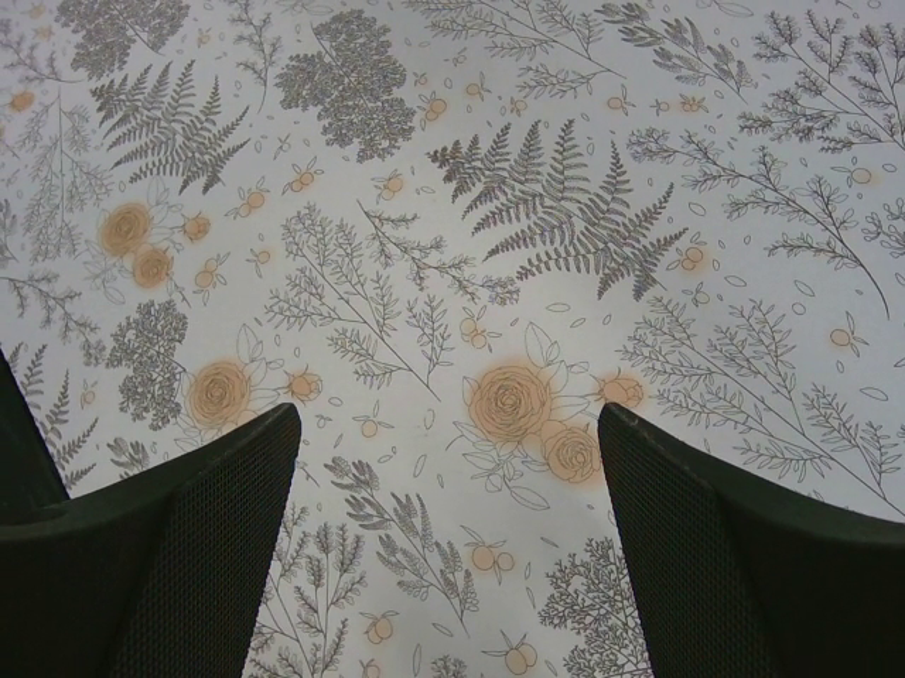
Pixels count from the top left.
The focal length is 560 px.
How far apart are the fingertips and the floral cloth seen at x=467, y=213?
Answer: 20.0 centimeters.
